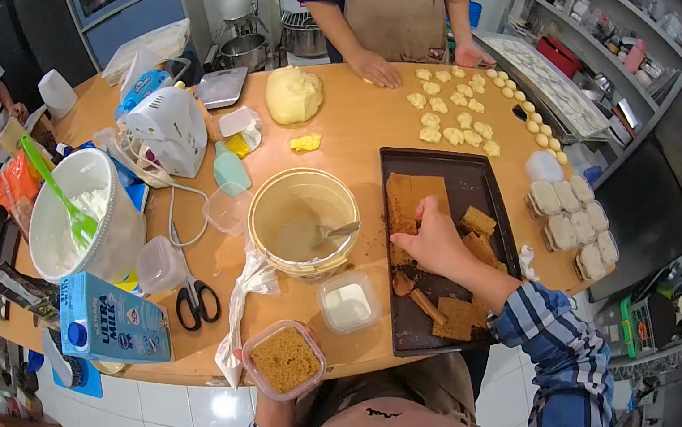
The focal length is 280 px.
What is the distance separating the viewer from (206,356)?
13.25 inches

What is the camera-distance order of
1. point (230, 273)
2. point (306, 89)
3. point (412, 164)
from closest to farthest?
1. point (230, 273)
2. point (412, 164)
3. point (306, 89)

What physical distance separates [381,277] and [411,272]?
0.05 meters

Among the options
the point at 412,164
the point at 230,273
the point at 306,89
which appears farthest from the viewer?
the point at 306,89

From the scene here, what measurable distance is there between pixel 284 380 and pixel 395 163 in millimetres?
403

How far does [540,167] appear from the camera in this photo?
19.41 inches

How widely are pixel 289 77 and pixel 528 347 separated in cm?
67.9

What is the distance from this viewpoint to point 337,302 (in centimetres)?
38.4

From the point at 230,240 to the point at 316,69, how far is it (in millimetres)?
495

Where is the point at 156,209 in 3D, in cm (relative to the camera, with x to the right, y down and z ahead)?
(-36.7, -1.0, 45.7)

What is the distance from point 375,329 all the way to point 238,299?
207 millimetres

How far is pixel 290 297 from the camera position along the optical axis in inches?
15.34

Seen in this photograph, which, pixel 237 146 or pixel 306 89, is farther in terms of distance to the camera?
pixel 306 89

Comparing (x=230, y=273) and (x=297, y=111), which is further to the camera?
(x=297, y=111)

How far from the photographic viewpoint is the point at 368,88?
62.7 cm

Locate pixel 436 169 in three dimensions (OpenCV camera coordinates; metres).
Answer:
(0.182, -0.084, 0.502)

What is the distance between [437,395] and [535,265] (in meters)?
0.32

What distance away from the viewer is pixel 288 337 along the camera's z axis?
0.899 ft

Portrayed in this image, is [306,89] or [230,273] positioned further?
[306,89]

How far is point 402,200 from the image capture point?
1.395 ft

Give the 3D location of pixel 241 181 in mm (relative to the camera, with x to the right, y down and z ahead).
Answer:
(-183, -60, 484)

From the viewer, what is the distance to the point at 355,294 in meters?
0.39

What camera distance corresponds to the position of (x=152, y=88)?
0.56 m
